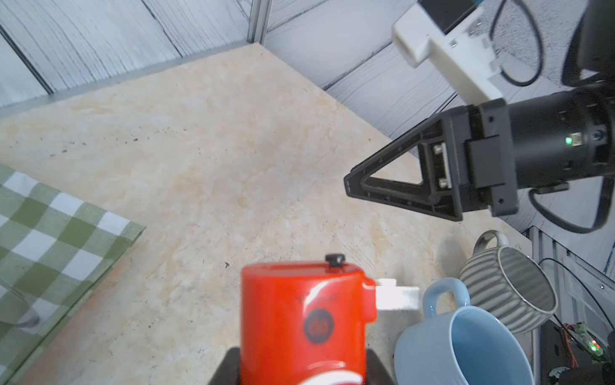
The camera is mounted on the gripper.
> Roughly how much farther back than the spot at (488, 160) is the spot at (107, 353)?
Relative to the camera, the spot at (107, 353) is deeper than the spot at (488, 160) by 0.055 metres.
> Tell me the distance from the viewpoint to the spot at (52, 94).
The camera is separated from the spot at (52, 94) by 0.362 metres.
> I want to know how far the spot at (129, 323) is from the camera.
The spot at (129, 323) is at a depth of 0.246 metres.
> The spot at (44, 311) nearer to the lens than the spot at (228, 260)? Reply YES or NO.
YES.
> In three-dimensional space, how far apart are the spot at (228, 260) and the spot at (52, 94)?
The direct distance between the spot at (228, 260) and the spot at (52, 94) works out to 0.322 metres.
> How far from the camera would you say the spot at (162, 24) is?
The range from the camera to the spot at (162, 24) is 0.462 metres.
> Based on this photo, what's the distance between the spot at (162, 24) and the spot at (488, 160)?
A straight line from the spot at (162, 24) to the spot at (488, 160) would be 0.515 metres long.
